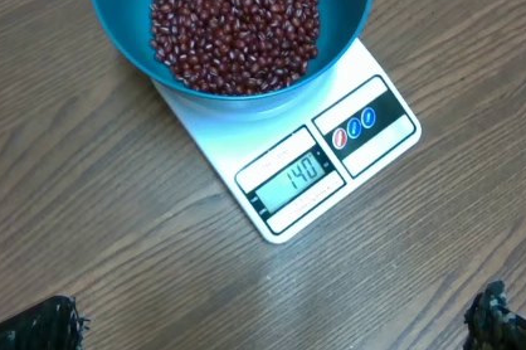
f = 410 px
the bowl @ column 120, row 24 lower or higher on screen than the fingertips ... Higher
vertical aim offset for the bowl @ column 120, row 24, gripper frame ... Up 5cm
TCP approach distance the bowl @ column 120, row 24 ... 19cm
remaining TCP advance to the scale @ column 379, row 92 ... 24cm
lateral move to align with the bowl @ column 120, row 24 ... Left 10cm
